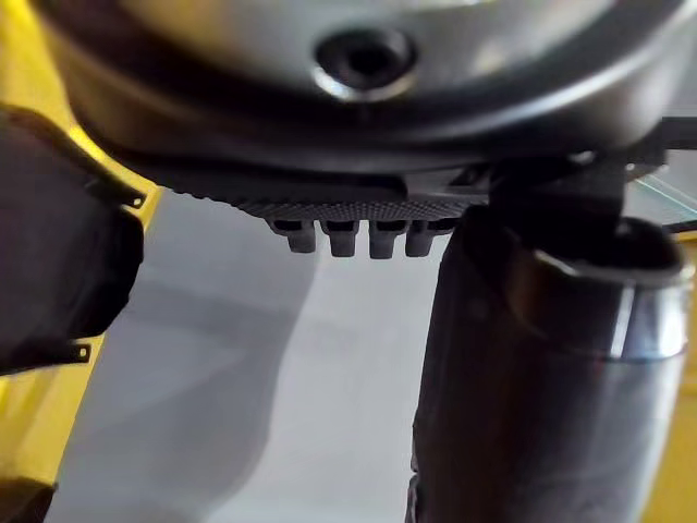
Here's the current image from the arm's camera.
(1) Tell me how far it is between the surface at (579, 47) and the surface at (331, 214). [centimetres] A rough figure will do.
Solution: 6 cm
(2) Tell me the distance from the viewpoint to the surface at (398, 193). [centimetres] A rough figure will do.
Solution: 6 cm
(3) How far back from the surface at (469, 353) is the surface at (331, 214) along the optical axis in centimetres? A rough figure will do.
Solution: 2 cm
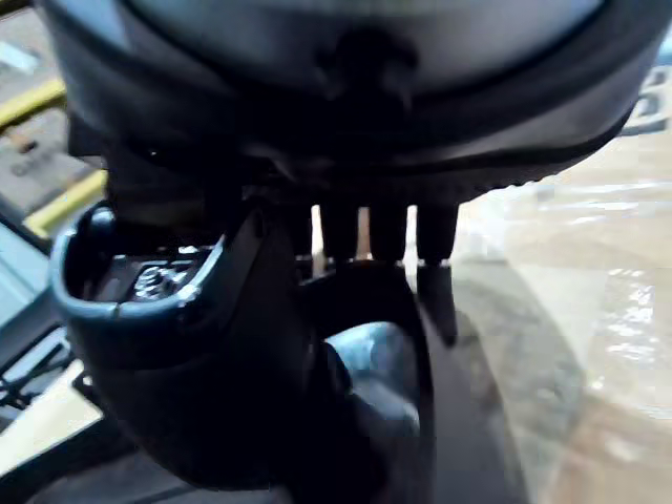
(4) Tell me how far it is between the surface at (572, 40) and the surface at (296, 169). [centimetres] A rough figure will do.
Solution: 5 cm
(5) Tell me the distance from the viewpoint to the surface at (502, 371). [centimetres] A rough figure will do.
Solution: 10 cm
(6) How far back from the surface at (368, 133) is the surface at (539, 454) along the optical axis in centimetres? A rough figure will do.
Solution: 3 cm
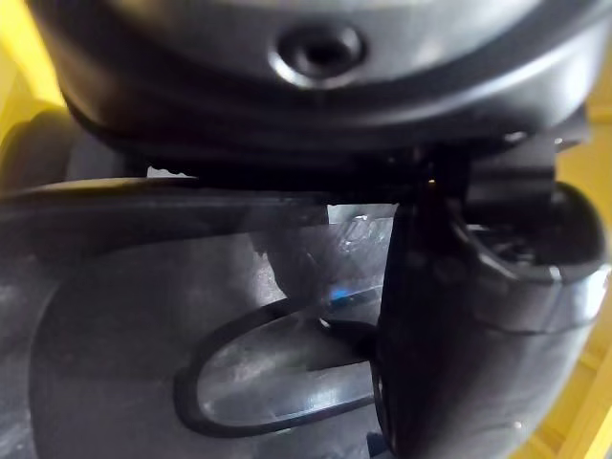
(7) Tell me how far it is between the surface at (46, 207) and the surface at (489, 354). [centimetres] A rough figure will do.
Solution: 10 cm
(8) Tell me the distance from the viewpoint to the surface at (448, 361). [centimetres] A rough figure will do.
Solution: 6 cm
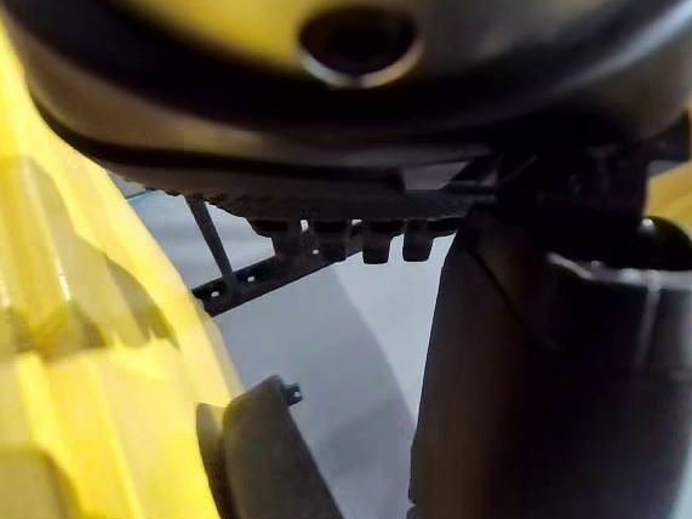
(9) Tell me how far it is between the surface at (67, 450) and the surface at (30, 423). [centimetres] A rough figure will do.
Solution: 1 cm
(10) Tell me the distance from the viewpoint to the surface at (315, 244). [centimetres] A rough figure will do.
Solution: 11 cm
